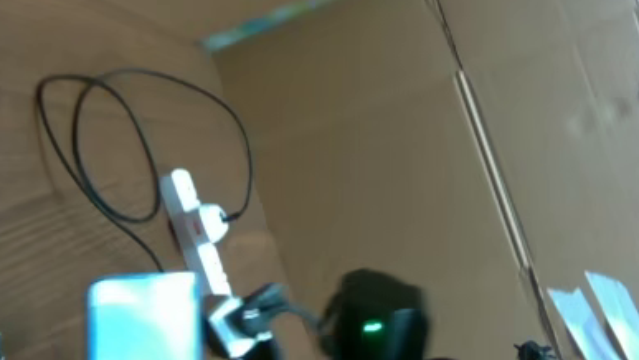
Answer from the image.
From the camera, how far is the spot at (489, 99)? Answer in a sentence. Answer: It's about 39.8 inches away.
camera to the spot at (448, 271) distance pls
Tell me briefly. Answer: Roughly 41.0 inches from the viewpoint.
Find the distance between the spot at (309, 22) and the camera. Answer in a sentence. Answer: It's 41.8 inches away.
Are the camera and the spot at (628, 53) separated by more than 20 inches? Answer: Yep
Is the spot at (545, 212) more than 20 inches from where the picture was taken? Answer: Yep
Guess how far the spot at (293, 146) is from the lens. Answer in a sentence. Answer: That's 42.6 inches.
